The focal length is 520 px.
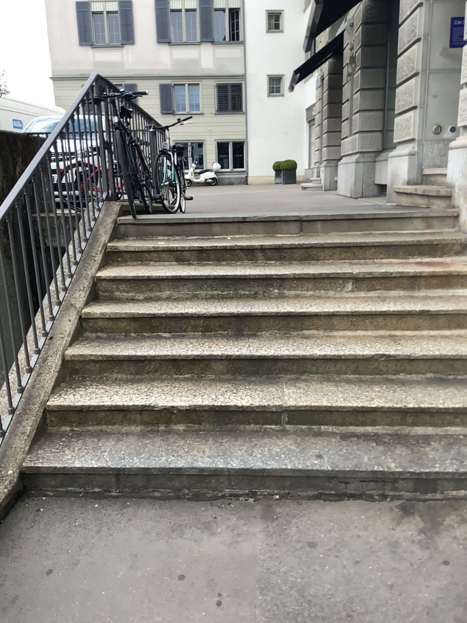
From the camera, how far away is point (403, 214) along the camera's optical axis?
4.04 m

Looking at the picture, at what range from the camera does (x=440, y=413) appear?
2.78 m

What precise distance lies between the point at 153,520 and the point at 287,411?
2.94ft

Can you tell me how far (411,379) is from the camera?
114 inches

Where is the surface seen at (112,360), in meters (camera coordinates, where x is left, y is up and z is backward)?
(0.74, -0.34, -3.15)

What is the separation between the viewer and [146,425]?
281 cm

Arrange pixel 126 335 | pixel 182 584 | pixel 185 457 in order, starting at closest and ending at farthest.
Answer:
pixel 182 584, pixel 185 457, pixel 126 335

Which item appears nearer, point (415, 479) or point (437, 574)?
point (437, 574)

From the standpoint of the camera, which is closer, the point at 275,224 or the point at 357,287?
the point at 357,287

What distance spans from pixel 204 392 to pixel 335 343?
0.85 metres

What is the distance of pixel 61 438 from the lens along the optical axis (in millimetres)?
2740

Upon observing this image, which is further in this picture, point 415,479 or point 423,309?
point 423,309

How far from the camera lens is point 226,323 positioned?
11.1 ft

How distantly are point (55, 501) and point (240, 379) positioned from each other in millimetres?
1153

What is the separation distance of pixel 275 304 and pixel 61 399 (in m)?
1.45

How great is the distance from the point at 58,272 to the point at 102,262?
1.81 ft

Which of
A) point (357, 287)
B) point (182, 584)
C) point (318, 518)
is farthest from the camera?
point (357, 287)

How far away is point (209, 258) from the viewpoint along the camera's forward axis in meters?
3.93

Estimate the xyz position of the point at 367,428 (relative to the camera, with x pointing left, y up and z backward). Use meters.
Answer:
(-0.71, -0.65, -2.71)

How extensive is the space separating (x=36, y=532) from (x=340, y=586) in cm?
133

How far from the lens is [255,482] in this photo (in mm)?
2547

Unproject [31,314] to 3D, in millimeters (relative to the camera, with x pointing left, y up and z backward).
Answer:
(1186, -55, -3047)

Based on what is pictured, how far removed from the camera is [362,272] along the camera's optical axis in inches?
145
